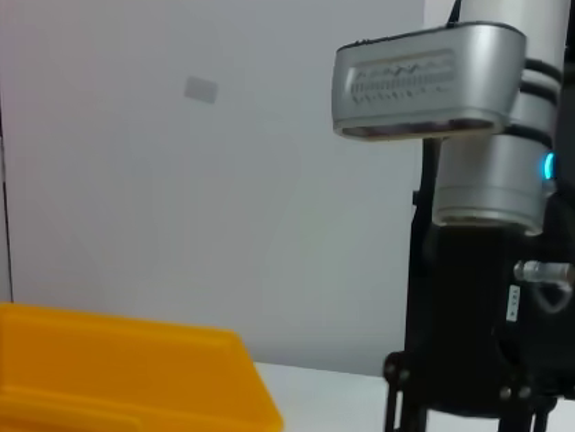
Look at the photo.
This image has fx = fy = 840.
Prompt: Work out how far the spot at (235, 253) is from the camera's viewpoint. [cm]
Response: Maybe 81.9 cm.

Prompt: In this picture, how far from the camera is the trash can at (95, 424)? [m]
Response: Approximately 0.428 m.

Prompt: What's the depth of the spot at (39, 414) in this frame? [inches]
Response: It's 17.3 in away.

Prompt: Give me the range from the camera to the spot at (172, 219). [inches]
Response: Somewhere near 32.2 in.

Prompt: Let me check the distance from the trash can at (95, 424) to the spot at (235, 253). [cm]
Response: Just about 40.1 cm.

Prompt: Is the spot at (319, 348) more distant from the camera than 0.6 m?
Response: Yes.

